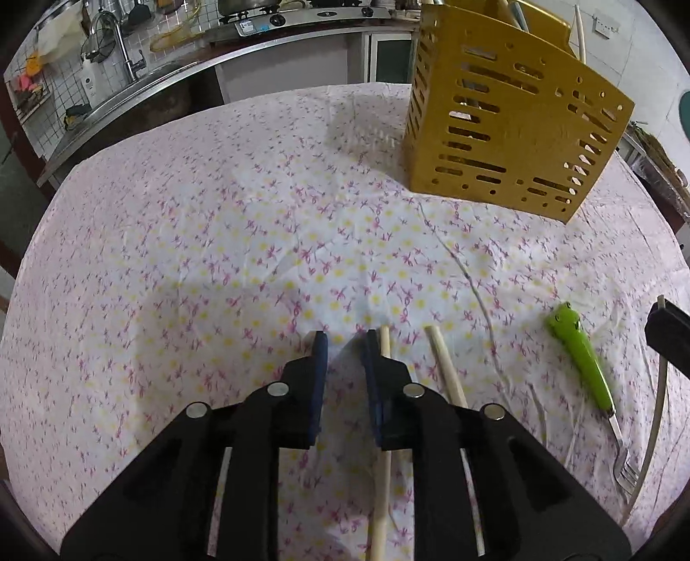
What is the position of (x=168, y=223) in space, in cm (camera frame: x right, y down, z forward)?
(-12.7, -3.7, 15.9)

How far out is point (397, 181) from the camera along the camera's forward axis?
180 millimetres

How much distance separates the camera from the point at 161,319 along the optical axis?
0.406ft

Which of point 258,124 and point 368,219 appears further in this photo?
point 258,124

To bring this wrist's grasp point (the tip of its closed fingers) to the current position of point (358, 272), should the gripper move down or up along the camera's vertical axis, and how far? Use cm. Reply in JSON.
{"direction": "up", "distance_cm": 3.6}

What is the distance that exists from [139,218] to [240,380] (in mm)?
159

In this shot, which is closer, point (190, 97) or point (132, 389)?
point (132, 389)

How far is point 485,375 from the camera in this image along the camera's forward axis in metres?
0.112

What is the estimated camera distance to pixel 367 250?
0.148 meters

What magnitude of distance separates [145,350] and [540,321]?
22.9 centimetres

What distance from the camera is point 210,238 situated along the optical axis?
15.1cm

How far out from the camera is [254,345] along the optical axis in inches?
4.71

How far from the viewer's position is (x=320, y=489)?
0.087m

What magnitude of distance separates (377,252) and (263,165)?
0.114 meters

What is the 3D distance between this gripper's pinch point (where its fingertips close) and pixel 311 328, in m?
0.019

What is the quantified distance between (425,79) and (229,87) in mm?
795

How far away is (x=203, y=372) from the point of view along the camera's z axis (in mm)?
111

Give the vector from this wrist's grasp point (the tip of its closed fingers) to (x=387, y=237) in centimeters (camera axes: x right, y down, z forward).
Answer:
(2.5, -5.7, 2.3)

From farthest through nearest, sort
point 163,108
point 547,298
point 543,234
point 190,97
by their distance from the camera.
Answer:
point 190,97, point 163,108, point 543,234, point 547,298

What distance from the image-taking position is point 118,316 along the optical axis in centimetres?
12.3

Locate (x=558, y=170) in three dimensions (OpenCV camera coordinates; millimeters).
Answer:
(152, -75, 132)

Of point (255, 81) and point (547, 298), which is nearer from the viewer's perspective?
point (547, 298)

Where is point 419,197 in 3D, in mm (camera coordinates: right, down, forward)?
(51, -53, 170)

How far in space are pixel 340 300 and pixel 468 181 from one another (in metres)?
0.120

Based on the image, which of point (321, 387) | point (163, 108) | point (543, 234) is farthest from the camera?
point (163, 108)

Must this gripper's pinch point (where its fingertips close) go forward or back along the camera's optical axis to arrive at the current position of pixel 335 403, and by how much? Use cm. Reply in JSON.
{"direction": "back", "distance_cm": 2.3}

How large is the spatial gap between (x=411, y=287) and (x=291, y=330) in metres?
0.065
